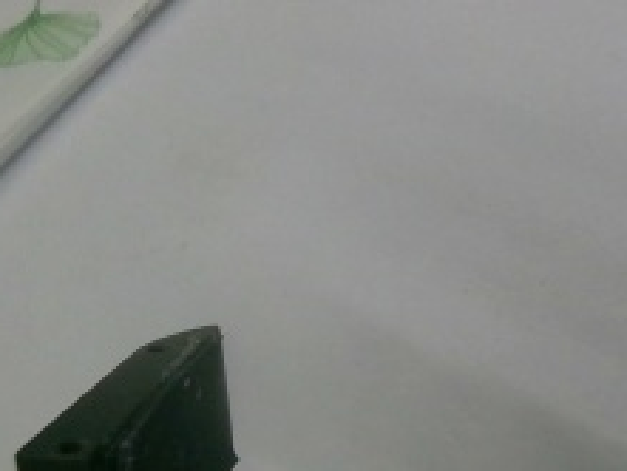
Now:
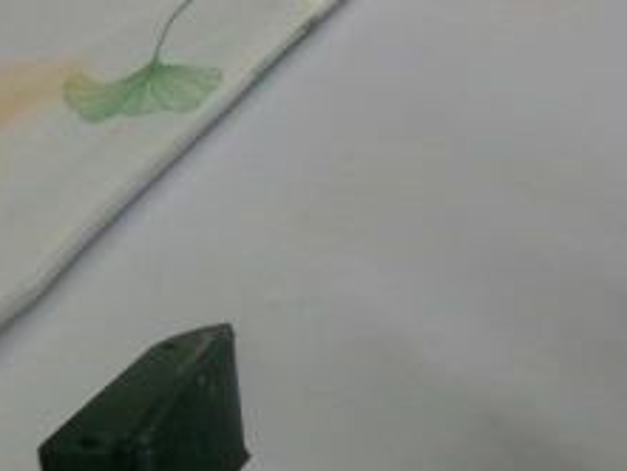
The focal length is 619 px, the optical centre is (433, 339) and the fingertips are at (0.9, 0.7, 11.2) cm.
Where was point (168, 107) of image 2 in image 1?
[43, 56]
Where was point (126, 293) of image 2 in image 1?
[6, 248]
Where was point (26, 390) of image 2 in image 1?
out of view
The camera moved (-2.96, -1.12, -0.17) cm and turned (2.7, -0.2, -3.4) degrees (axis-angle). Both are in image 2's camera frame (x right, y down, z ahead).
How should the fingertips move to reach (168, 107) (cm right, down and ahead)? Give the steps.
Same point in image 1: (43, 56)
Lens distortion: small
Without the rotation = (43, 56) rotated by (-2.7, 0.2, 3.4) degrees = (70, 69)
Parallax in x = 70 - 168 = -98 px
Pixels from centre = 70 - 433 = -363 px
Depth = (focal length * move right - pixels from centre * move ahead) / parallax = (619 * (-2.96) - (-363) * (-0.17)) / (-98) = (-1832.24 - 61.71) / (-98) = -1893.95 / (-98) = 19.3 cm
Right of the camera = (x - centre x) * depth / focal length = (168 - 433) * 19.3 / 619 = -8.3 cm
Down from the camera = (y - centre y) * depth / focal length = (107 - 339) * 19.3 / 619 = -7.2 cm
From the fingertips = (right, down, depth) - fingertips = (-8.3, -7.2, 19.3) - (0.9, 0.7, 11.2) = (-9.2, -7.9, 8.1) cm
Would closing now pinch that exact spot? no
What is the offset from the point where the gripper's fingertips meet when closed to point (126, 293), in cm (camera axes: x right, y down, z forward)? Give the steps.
Same point in image 1: (6, 248)
Lens distortion: small
Without the rotation = (6, 248) rotated by (-2.7, 0.2, 3.4) degrees = (17, 253)
Parallax in x = 17 - 126 = -109 px
Pixels from centre = 17 - 433 = -416 px
Depth = (focal length * move right - pixels from centre * move ahead) / parallax = (619 * (-2.96) - (-416) * (-0.17)) / (-109) = (-1832.24 - 70.72) / (-109) = -1902.96 / (-109) = 17.5 cm
Right of the camera = (x - centre x) * depth / focal length = (126 - 433) * 17.5 / 619 = -8.7 cm
Down from the camera = (y - centre y) * depth / focal length = (293 - 339) * 17.5 / 619 = -1.3 cm
From the fingertips = (right, down, depth) - fingertips = (-8.7, -1.3, 17.5) - (0.9, 0.7, 11.2) = (-9.6, -2.0, 6.3) cm
Would closing now pinch that exact spot? no
